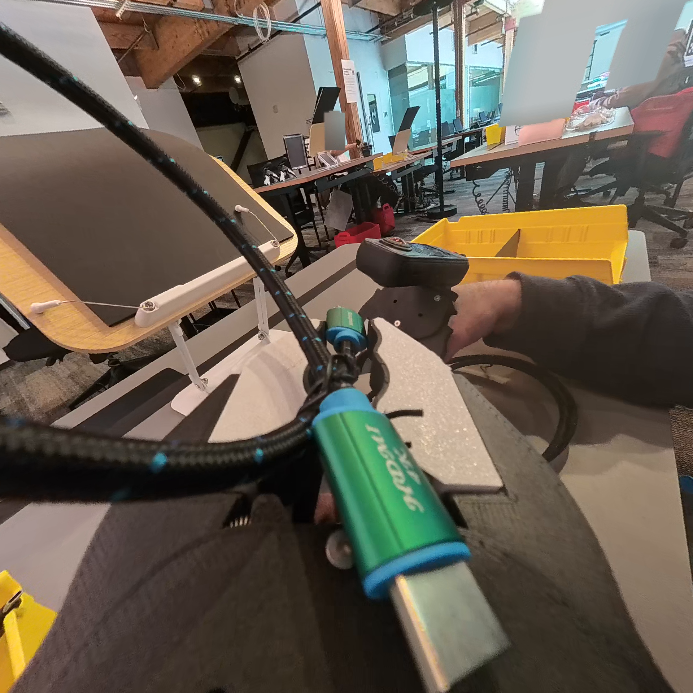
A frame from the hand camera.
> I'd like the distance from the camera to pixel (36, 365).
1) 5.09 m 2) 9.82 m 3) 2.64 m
3) 2.64 m
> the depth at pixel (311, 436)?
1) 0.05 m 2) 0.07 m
2) 0.07 m
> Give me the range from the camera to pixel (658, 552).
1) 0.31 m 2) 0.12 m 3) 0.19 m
3) 0.19 m
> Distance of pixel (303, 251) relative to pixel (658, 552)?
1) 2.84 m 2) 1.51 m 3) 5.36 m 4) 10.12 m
1) 2.84 m
